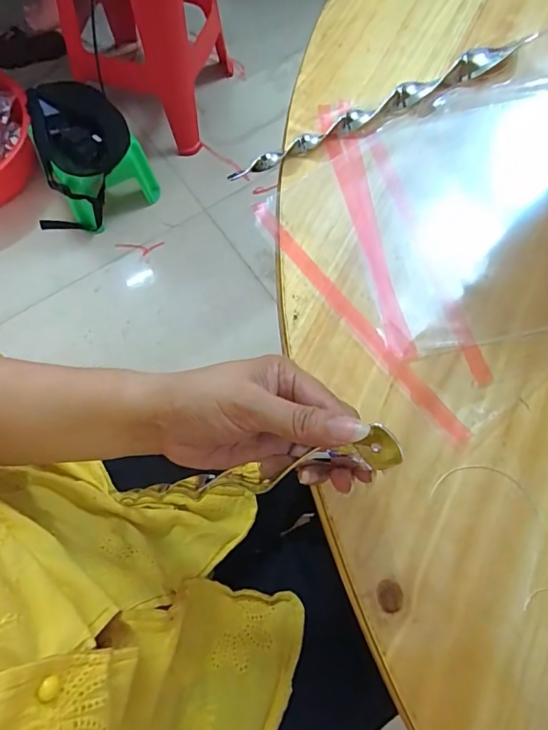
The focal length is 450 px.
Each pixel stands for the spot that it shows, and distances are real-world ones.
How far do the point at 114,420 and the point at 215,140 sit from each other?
132.1cm

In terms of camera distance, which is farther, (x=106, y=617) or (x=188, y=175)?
(x=188, y=175)

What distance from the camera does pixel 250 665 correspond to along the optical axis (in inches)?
13.91

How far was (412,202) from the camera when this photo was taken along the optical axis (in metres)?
0.358

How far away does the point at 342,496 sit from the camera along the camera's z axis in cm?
27.4

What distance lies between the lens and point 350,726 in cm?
40.5

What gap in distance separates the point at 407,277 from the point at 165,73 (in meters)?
1.158

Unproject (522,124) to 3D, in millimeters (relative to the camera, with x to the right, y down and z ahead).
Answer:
(209, -203, 394)

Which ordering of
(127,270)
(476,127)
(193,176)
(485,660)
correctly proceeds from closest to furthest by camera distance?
(485,660), (476,127), (127,270), (193,176)

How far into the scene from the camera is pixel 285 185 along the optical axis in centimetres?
34.7

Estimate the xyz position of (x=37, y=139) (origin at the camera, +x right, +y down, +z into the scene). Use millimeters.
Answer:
(-556, -529, 1034)

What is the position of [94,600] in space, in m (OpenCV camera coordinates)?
(-0.110, 0.144, 0.269)

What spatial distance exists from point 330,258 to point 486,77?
23.2 centimetres

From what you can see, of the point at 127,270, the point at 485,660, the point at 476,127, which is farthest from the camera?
the point at 127,270

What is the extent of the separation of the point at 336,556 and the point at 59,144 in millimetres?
1105

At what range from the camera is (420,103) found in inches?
14.95

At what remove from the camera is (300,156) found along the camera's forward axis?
35.4cm

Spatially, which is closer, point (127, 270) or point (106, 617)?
point (106, 617)

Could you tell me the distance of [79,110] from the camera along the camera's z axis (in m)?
1.019

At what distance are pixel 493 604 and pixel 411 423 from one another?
11.1 cm

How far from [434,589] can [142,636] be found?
196 mm

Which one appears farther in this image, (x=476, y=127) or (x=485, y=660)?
(x=476, y=127)

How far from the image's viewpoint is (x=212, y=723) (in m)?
0.337
